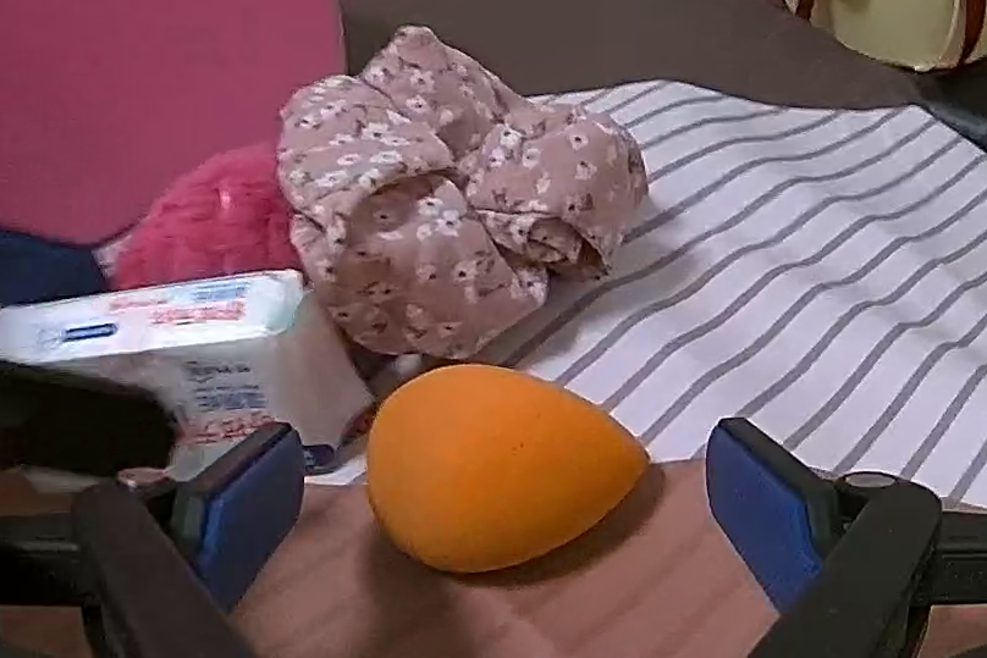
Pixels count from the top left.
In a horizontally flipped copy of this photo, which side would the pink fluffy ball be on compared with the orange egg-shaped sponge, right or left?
Right

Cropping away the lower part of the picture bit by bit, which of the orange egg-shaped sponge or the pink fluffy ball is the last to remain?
The pink fluffy ball

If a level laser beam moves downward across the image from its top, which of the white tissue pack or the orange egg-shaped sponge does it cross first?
The white tissue pack

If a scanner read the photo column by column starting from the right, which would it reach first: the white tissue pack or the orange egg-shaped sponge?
The orange egg-shaped sponge

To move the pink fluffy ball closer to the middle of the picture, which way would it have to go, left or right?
Right

